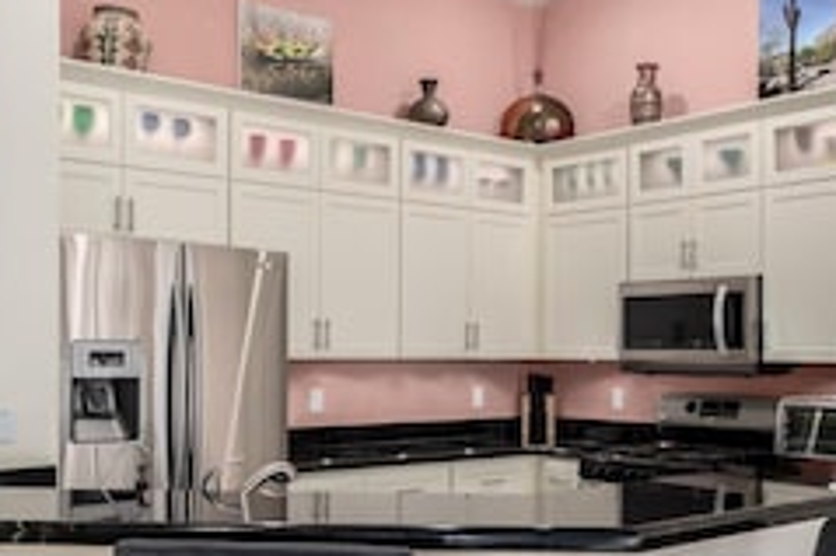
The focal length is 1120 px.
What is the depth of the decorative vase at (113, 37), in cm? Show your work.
Opposite edges: (74, 47), (152, 48)
Real span ≈ 29.4 cm
Apparent span = √((152 - 74)² + (48 - 47)²) = 78 px
Depth = focal length × real span / apparent span = 1120 × 29.4 / 78 = 422.2 cm
